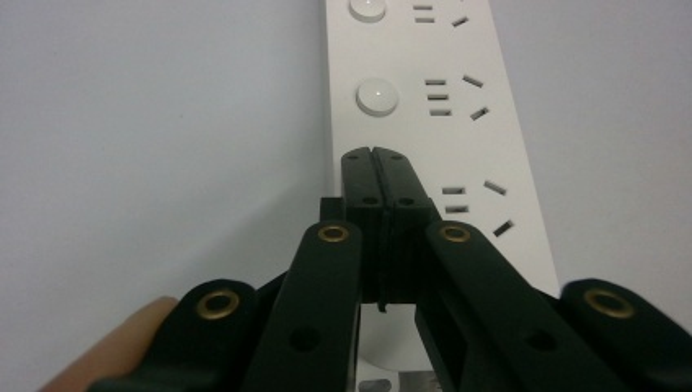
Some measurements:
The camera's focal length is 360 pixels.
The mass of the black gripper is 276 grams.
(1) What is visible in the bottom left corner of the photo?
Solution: Part of a person's hand, apparently.
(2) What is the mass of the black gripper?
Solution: The mass of the black gripper is 276 grams.
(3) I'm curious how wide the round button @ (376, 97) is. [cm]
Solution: About 1.6 centimeters
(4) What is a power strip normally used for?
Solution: It is normally used to supply electricity to several devices from a single outlet.
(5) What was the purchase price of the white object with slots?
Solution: The photo cannot show its price.
